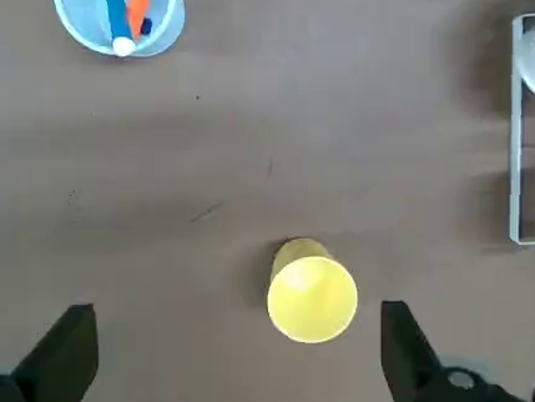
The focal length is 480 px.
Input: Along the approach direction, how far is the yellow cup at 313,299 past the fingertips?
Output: 10.1 inches or so.
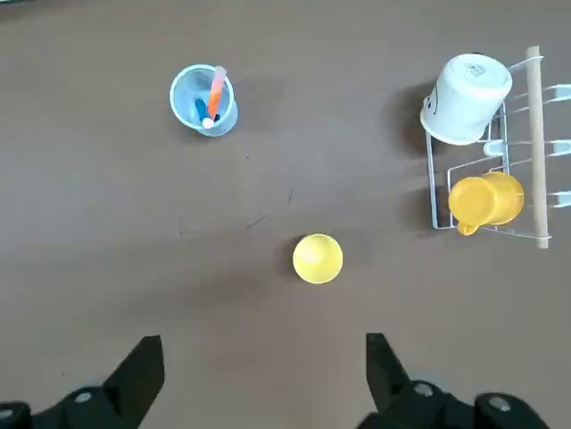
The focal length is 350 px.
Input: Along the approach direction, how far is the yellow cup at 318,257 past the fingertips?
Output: 15.2 inches or so.
